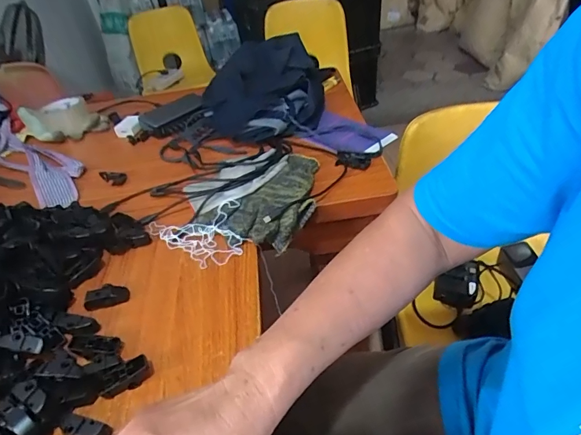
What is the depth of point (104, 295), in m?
0.442
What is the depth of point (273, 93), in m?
0.743
